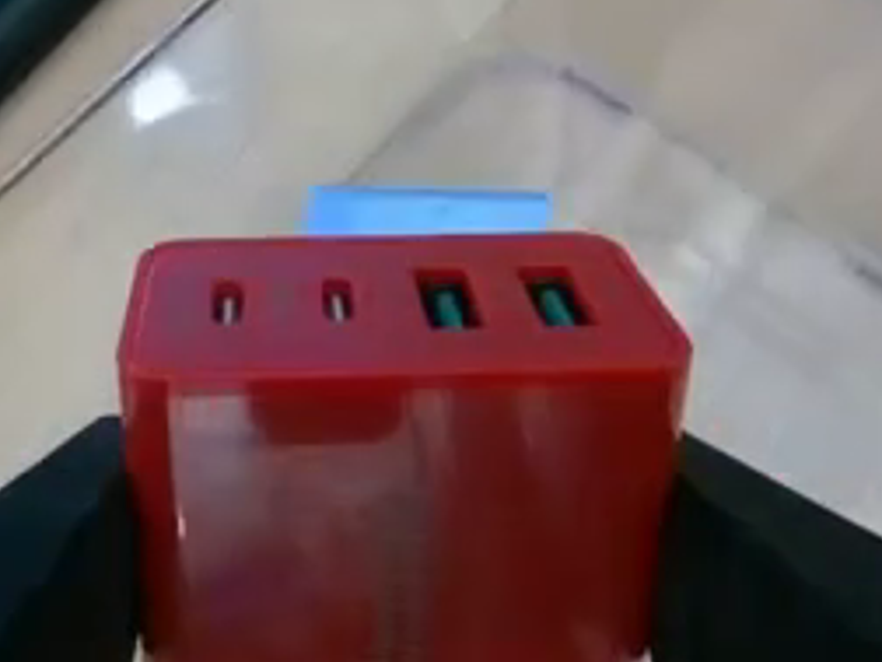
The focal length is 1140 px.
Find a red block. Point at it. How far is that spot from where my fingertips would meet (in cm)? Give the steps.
Where the fingertips would meet: at (381, 473), depth ~ 11.0 cm
Red block: at (400, 467), depth ~ 9.2 cm
Forward = object depth - fingertip depth = 9.2 - 11.0 = -1.8 cm
Right of the fingertips ~ 0.0 cm
Down from the fingertips ~ -0.3 cm
Straight-line distance = sqrt(forward**2 + right**2 + down**2) = sqrt((-1.8)**2 + 0.0**2 + (-0.3)**2) = 1.8 cm
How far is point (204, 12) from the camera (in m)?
0.33
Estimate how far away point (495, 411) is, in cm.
9.0
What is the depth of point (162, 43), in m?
0.33
